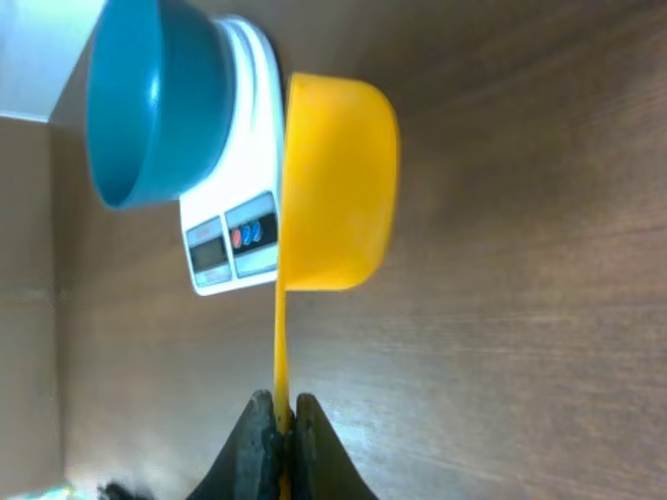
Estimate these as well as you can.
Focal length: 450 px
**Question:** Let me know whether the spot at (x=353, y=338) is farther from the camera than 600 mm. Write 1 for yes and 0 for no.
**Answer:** 0

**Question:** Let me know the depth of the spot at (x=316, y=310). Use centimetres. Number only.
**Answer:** 31.6

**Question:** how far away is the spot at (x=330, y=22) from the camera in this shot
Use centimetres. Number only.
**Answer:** 30.4

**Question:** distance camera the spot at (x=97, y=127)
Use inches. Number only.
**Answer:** 15.0

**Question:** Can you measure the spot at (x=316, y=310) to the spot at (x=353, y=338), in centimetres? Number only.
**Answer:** 3.9

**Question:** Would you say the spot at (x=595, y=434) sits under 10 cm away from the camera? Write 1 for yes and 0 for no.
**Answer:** 0

